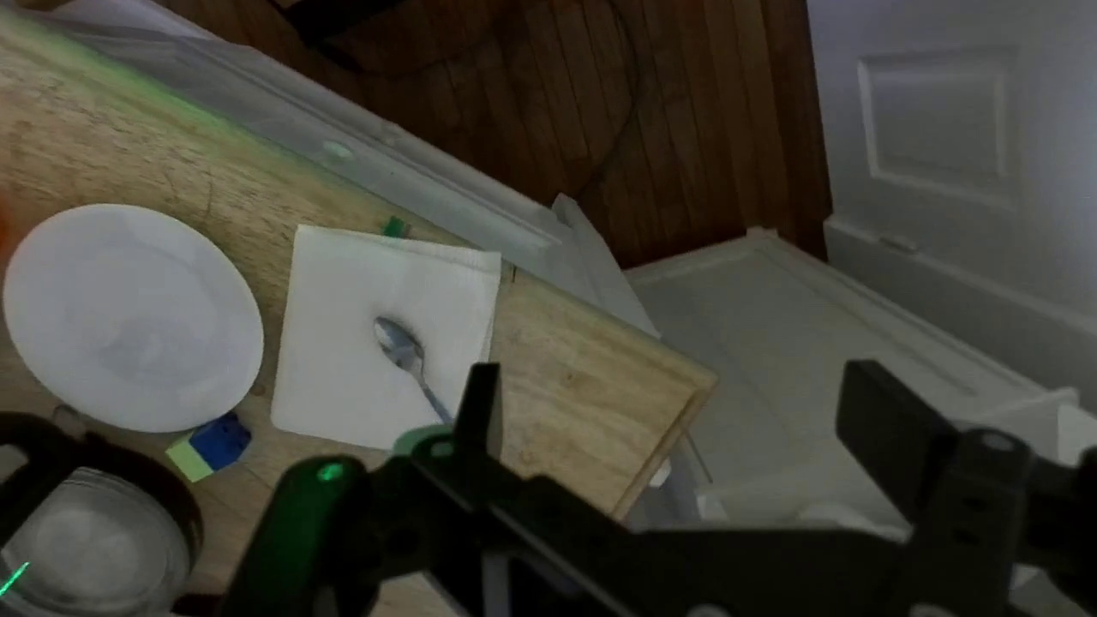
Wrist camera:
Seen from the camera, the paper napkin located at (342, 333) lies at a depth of 47 cm.
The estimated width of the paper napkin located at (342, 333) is 15 cm.
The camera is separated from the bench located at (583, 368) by 50 cm.
